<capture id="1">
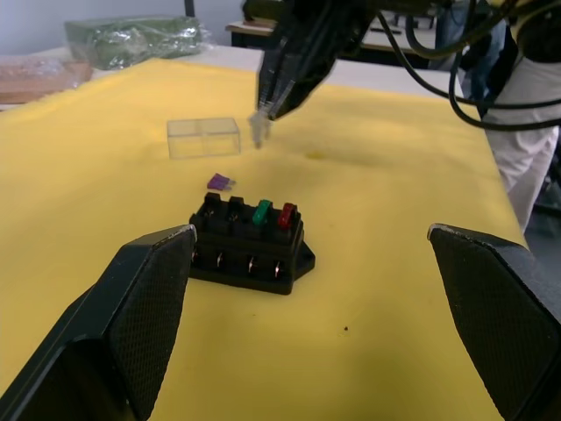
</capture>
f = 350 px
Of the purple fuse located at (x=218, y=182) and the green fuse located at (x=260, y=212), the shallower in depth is the green fuse.
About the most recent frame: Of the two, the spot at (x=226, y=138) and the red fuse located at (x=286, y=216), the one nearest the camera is the red fuse located at (x=286, y=216).
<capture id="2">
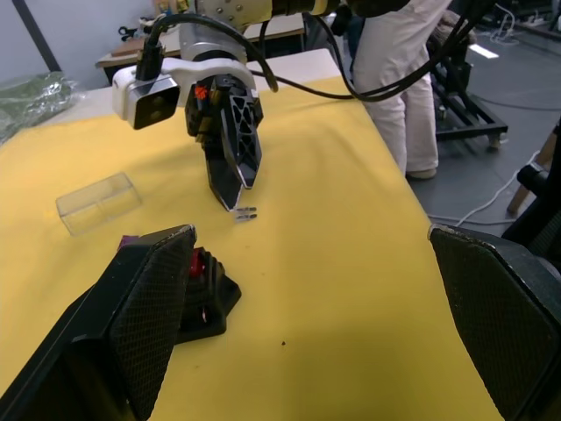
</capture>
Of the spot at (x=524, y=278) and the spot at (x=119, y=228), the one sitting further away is the spot at (x=119, y=228).
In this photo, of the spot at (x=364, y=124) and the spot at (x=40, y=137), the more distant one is the spot at (x=40, y=137).
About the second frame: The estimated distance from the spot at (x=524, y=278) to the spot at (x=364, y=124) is 32.7 cm.
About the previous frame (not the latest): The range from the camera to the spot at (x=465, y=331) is 8.4 cm.
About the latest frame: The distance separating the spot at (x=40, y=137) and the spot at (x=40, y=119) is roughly 9.5 cm.
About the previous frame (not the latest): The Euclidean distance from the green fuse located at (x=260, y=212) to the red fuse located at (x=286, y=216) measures 1.4 cm.
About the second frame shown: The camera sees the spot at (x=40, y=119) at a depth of 60.6 cm.
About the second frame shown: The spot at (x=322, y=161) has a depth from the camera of 32.7 cm.
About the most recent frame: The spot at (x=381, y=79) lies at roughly 103.3 cm from the camera.
